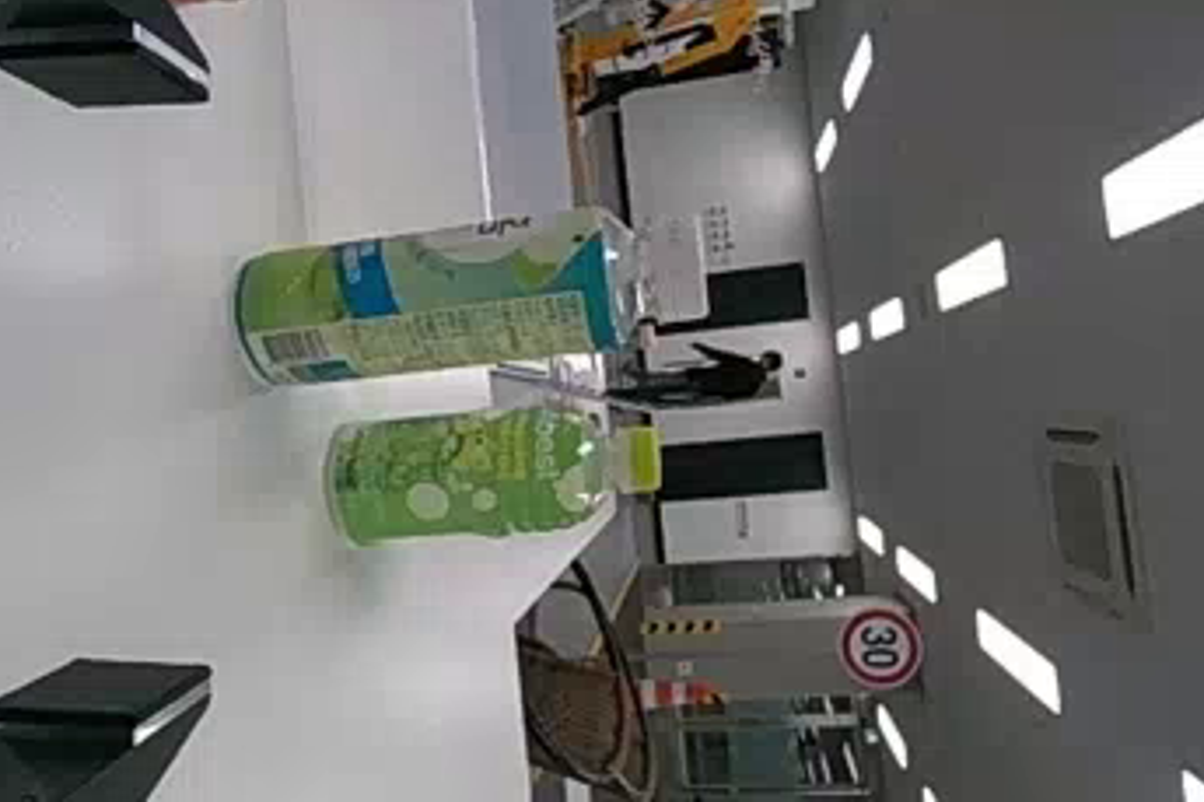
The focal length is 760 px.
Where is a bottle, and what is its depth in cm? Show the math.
Pixel: (488, 474)
Endpoints: (488, 410), (498, 533)
Span in the image = √((498 - 488)² + (533 - 410)²) = 123 px
Physical span ≈ 5.3 cm
Distance from the camera = focal length × physical span / span in the image = 760 × 5.3 / 123 = 32.7 cm
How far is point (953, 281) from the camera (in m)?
3.993
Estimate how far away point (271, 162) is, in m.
0.328
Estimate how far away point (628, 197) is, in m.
5.951
